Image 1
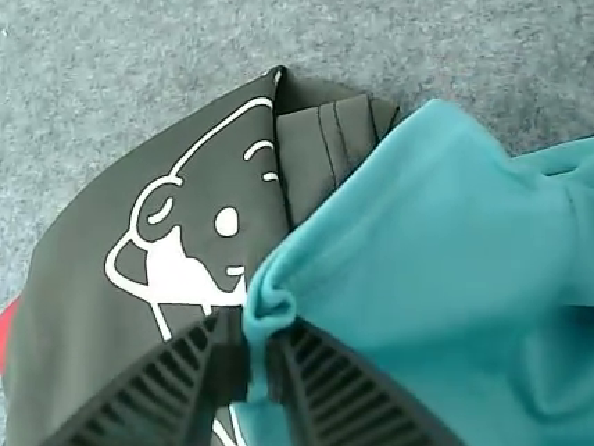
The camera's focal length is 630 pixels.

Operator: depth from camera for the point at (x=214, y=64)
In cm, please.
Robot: 30.6
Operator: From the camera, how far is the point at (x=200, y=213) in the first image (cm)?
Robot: 22.5
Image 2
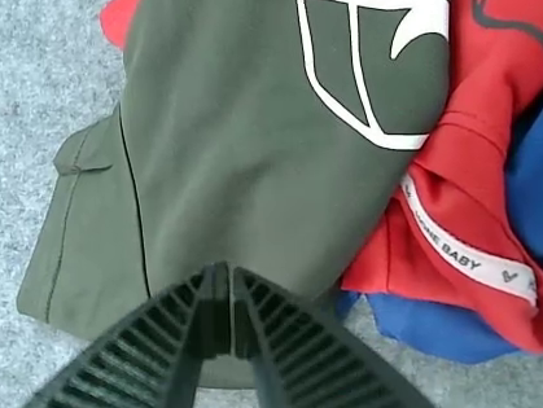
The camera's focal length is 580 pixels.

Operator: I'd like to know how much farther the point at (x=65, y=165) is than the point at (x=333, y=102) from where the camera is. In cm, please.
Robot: 7.8
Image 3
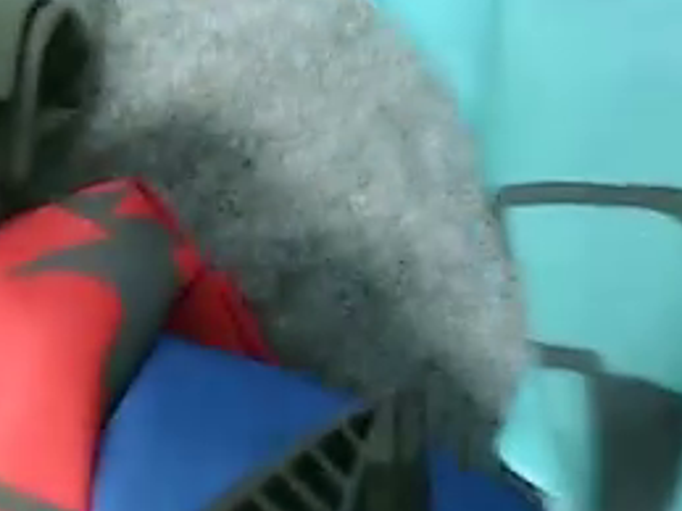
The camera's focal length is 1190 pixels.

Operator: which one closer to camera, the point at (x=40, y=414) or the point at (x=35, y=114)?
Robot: point at (x=40, y=414)
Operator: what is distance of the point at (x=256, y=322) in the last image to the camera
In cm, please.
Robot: 25.0
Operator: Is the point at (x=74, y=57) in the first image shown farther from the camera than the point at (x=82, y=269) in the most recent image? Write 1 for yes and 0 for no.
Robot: 1
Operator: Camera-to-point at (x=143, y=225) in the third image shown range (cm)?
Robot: 21.6
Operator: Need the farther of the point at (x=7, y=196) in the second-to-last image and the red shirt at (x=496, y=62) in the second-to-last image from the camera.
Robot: point at (x=7, y=196) in the second-to-last image
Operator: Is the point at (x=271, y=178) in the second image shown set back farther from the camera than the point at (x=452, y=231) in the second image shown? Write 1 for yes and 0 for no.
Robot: 1
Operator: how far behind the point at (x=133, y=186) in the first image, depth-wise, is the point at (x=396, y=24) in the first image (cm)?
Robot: 3.8
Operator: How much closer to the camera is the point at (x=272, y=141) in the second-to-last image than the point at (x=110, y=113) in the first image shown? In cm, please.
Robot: 9.1
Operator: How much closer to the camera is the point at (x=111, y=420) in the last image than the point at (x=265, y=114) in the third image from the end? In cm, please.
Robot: 4.7
